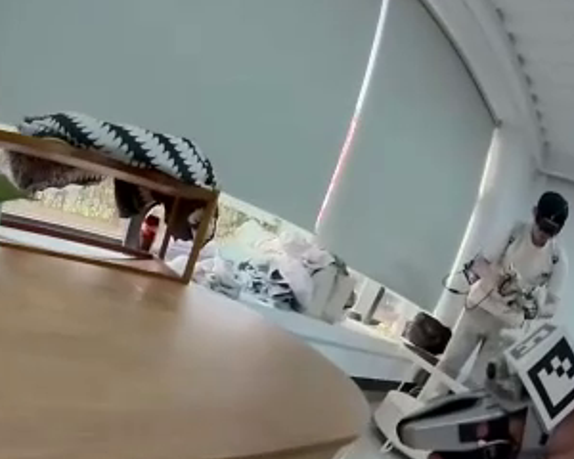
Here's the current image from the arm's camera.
| pixel of the coffee table | (0, 370) |
| point (263, 207) depth value (metres) | 1.35 |
| point (205, 350) distance from viewpoint (metres) | 0.33 |
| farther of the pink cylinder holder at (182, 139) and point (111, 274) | Can't see any pink cylinder holder |
